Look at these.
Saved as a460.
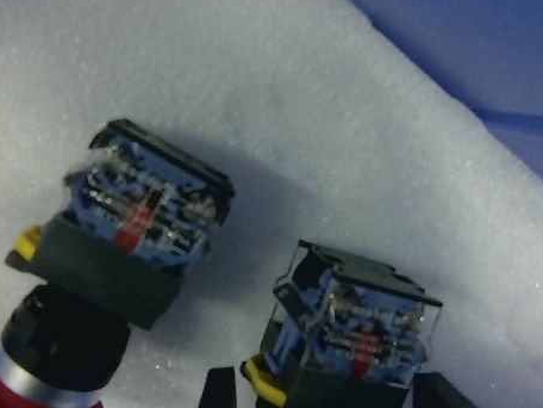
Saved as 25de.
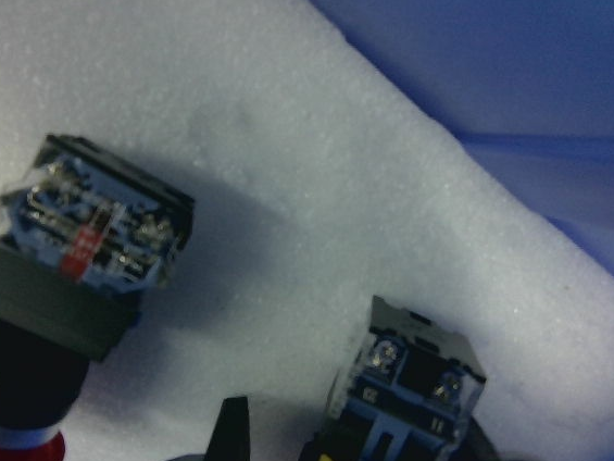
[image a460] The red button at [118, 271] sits 13 centimeters from the camera.
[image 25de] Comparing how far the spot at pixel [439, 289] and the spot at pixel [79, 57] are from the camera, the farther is the spot at pixel [439, 289].
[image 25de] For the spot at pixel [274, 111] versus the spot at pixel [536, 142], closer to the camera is the spot at pixel [536, 142].
